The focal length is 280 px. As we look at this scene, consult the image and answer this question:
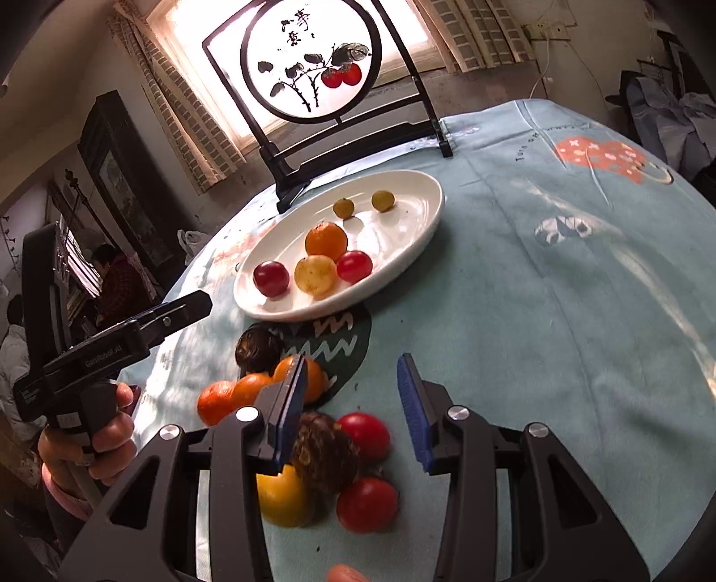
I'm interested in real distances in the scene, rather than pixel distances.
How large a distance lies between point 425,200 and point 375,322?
0.158 m

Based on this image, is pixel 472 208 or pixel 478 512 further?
pixel 472 208

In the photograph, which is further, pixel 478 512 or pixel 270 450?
pixel 270 450

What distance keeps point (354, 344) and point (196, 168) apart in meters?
1.246

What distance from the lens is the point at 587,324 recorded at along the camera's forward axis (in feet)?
0.394

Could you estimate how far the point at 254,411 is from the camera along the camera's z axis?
7.5 cm

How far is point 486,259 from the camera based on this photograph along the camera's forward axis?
202 mm

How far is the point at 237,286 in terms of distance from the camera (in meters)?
0.299

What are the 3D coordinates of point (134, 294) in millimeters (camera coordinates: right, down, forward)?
(-1547, 15, 1477)

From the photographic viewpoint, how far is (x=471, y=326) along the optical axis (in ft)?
0.552

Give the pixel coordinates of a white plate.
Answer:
(421,211)

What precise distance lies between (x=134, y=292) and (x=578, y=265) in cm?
216.7

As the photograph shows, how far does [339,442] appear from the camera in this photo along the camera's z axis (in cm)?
11.0

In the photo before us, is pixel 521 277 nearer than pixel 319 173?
Yes

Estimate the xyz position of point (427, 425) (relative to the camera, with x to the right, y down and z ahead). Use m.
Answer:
(0.021, 0.039, 0.072)

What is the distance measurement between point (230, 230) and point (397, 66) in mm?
876

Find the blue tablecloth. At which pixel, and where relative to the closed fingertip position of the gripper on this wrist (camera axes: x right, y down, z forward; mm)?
(582, 278), offset (151, -46, 8)

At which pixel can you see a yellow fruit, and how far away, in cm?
(316, 274), 23.9 cm

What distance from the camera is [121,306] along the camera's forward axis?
4.458 feet

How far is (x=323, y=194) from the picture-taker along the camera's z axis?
1.292 feet
